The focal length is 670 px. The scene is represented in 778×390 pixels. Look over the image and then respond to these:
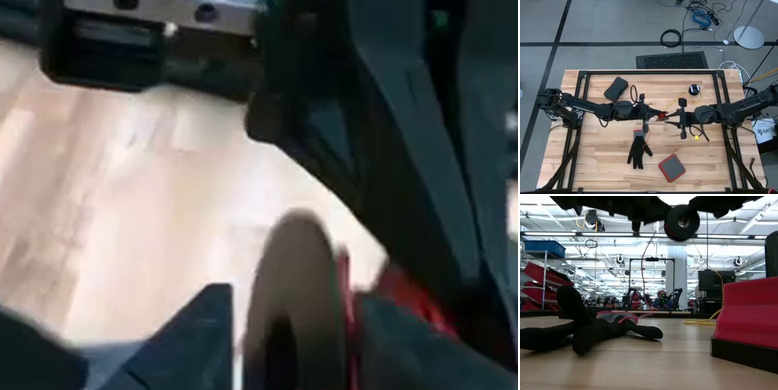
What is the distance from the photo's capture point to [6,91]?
1.763 feet

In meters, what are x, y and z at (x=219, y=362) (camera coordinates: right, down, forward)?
(-0.005, 0.020, 0.079)

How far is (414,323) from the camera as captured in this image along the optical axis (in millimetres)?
92

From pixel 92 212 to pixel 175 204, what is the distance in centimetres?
6.4

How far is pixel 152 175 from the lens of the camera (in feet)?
1.68

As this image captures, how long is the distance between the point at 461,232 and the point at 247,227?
1.234 feet

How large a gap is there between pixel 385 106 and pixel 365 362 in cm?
6.2

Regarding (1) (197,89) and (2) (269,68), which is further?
(1) (197,89)

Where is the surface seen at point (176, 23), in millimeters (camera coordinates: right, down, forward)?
(-21, -43, 168)

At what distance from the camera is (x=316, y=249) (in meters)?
0.12

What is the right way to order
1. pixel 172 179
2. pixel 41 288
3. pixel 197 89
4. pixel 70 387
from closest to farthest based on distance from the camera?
pixel 70 387, pixel 41 288, pixel 172 179, pixel 197 89

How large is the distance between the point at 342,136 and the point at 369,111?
0.02m

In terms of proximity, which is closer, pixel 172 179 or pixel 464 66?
pixel 464 66

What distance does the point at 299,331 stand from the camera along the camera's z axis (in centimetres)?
12.2

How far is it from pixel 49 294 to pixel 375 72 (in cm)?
30.4

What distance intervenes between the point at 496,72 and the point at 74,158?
396 mm

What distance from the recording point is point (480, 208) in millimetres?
130

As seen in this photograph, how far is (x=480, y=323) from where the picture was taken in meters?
0.12

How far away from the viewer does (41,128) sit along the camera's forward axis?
51.4cm

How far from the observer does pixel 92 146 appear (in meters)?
0.52

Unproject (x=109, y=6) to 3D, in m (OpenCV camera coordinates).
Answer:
(-0.037, -0.046, 0.161)

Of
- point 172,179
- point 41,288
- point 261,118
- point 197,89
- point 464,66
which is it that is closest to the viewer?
point 464,66
